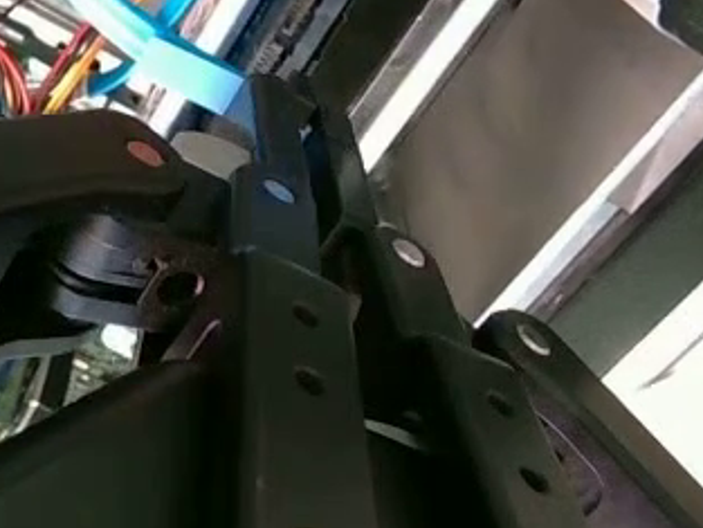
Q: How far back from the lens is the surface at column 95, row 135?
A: ~0.105 meters.
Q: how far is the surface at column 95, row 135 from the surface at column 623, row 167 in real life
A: ~0.108 meters.
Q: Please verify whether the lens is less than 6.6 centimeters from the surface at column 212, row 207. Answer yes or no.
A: No.
